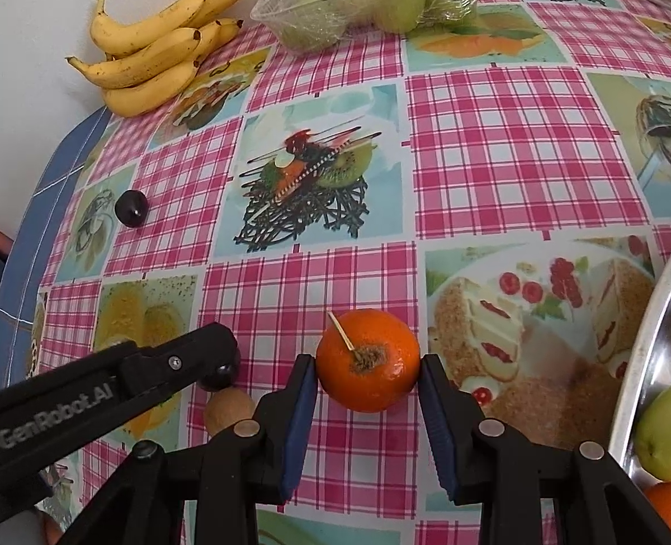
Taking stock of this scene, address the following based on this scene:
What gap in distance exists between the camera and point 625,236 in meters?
0.118

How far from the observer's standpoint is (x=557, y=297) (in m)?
0.123

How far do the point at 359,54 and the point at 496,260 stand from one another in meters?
0.194

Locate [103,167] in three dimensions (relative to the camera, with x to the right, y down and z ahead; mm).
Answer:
(-274, -122, 322)

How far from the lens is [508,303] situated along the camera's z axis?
0.131 meters

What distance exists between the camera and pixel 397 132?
0.605 feet

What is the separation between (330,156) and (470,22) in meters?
0.175

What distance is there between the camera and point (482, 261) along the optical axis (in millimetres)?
141

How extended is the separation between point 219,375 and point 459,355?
0.106 metres

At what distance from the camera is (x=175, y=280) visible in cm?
20.4

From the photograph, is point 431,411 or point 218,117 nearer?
point 431,411

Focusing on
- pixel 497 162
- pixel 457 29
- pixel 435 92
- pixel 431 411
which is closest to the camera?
pixel 431 411

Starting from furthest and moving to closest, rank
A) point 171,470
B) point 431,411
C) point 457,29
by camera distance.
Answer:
point 457,29
point 431,411
point 171,470

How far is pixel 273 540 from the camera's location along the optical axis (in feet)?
0.407

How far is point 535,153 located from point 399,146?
0.076m

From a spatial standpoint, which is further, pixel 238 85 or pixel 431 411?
pixel 238 85

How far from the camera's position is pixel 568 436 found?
0.333 feet

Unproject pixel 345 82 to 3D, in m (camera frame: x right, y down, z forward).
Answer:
(0.005, -0.134, 0.217)

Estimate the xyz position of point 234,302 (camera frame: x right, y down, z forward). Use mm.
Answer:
(-55, 16, 180)

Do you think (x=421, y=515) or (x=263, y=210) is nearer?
(x=421, y=515)

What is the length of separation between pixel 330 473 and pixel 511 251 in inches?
4.95

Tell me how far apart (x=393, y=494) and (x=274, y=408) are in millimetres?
72

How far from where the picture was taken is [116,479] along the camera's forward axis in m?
0.057
